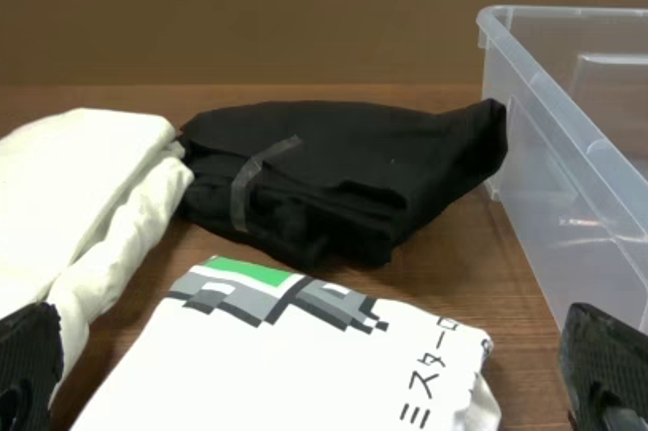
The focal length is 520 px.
Q: Relative to the claw's center line in the wrist camera, how far up or down is the white printed T-shirt at (314, 352) in m? A rough figure will do. Number only. Count down as positive.
A: 0.13
Q: How far away does the white printed T-shirt at (314, 352) sit from the point where this was shot in m? A rough figure will do. Number only.
A: 0.25
